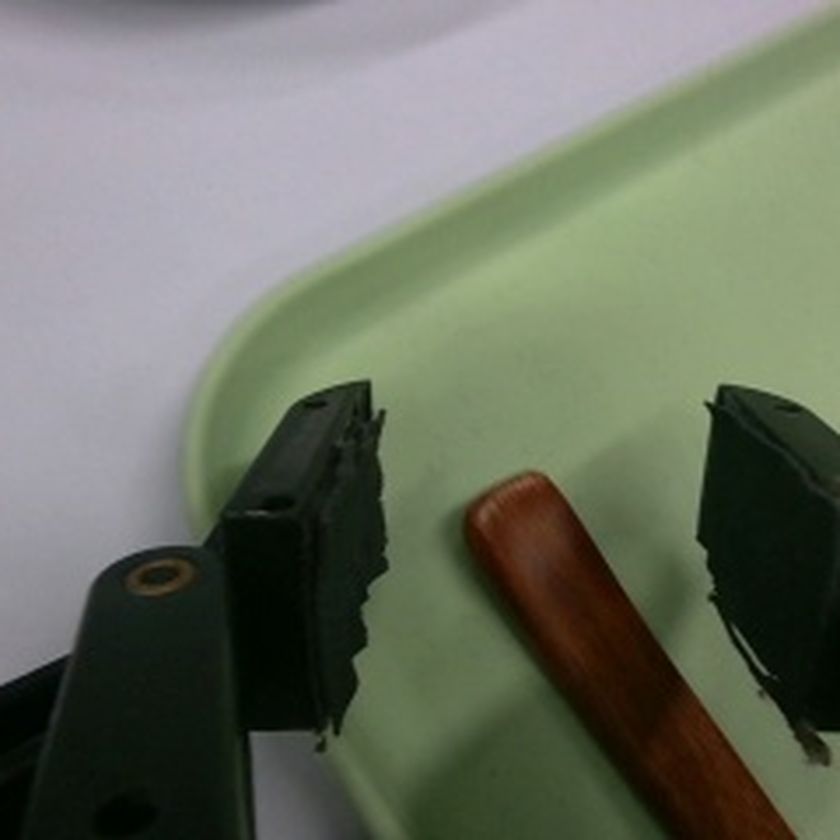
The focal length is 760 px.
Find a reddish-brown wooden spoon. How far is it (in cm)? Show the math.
Location: (617, 659)
Endpoints: (573, 710), (662, 649)
Apparent span = √((662 - 573)² + (710 - 649)²) = 108 px
Physical span ≈ 1.5 cm
Distance from the camera = focal length × physical span / apparent span = 760 × 1.5 / 108 = 10.6 cm
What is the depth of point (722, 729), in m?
0.10
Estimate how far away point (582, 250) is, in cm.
14.1
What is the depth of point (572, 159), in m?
0.14
